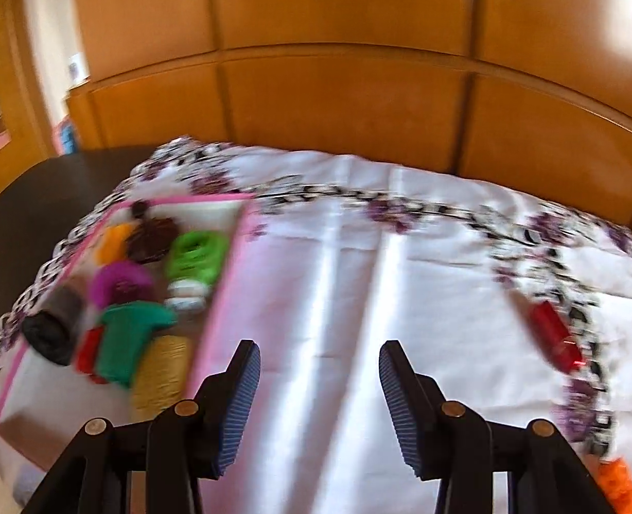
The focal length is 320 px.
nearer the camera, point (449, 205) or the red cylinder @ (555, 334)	red cylinder @ (555, 334)
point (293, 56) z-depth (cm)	39.9
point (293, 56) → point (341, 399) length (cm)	44.4
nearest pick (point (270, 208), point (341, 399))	point (341, 399)
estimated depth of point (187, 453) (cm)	5.9
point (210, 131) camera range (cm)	53.0
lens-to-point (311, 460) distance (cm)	16.6
